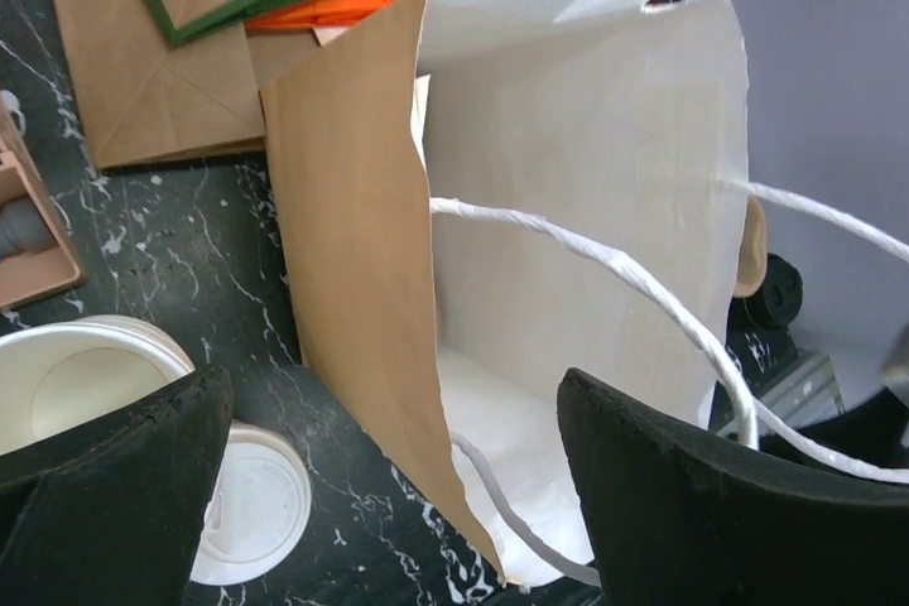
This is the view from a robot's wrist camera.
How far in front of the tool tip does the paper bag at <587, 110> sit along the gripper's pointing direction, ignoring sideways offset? ~15.5 cm
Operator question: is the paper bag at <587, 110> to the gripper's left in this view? No
